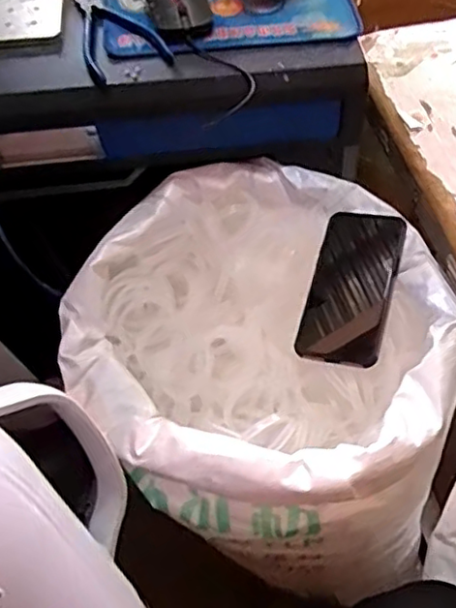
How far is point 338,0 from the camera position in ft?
2.087

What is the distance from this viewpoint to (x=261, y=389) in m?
0.616

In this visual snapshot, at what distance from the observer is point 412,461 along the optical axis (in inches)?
20.28

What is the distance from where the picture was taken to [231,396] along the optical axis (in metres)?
0.625

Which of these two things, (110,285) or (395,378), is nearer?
(395,378)

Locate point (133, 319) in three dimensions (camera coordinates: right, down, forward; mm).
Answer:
(-91, 14, 652)

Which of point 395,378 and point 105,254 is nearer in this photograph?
point 395,378

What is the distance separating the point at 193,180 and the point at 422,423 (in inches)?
13.43

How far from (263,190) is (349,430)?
0.270 meters

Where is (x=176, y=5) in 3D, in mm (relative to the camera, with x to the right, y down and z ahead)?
(-45, -287, 597)

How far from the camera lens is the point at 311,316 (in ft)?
2.019

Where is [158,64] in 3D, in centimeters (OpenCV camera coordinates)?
(-6.3, -23.2, 60.5)

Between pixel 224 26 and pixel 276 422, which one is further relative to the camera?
pixel 224 26

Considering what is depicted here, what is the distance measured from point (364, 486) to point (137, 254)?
0.322 meters

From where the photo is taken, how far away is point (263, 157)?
0.666m

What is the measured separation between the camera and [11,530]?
1.097 feet

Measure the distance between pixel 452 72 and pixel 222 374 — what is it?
433 mm

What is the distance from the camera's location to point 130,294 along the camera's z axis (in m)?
0.639

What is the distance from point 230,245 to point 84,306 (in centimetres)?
16.0

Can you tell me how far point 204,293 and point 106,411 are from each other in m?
0.155

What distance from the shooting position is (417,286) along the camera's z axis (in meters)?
0.576
